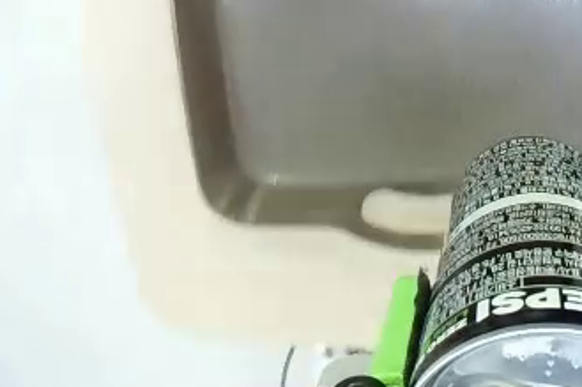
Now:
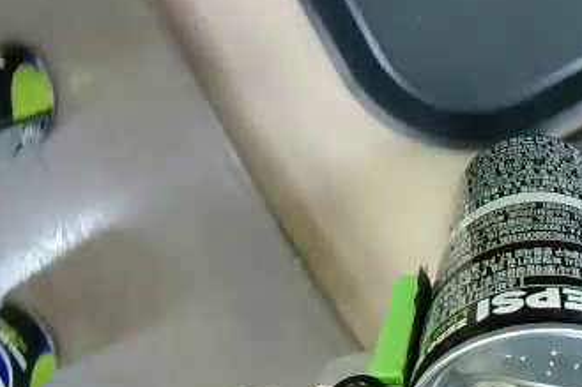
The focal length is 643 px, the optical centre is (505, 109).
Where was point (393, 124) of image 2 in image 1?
out of view
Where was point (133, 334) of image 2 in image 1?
out of view
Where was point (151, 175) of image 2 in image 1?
out of view
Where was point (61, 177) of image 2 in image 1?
out of view
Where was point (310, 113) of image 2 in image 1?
out of view
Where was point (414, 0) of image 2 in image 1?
out of view
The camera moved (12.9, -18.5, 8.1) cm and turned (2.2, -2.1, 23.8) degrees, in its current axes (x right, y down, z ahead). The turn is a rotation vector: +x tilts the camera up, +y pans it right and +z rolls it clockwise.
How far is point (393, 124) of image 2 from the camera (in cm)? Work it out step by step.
Match in image 1: out of view, so can't triangulate
Depth by eye ≈ 26.4 cm
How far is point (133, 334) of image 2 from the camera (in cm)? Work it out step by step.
Match in image 1: out of view, so can't triangulate
Depth by eye ≈ 27.5 cm
